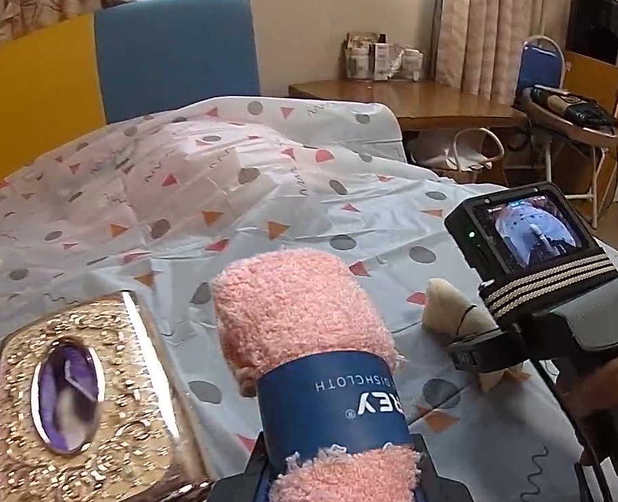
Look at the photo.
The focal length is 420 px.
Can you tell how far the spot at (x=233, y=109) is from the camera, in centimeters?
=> Approx. 79.5 cm
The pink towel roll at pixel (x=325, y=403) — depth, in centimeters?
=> Approx. 9.4 cm
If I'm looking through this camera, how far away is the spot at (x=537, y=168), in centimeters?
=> Approx. 164.3 cm
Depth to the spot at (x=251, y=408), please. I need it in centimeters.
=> Approx. 29.7 cm
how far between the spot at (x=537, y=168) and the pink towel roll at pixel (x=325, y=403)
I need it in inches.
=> Approx. 74.6 in
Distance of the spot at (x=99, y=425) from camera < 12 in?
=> Yes
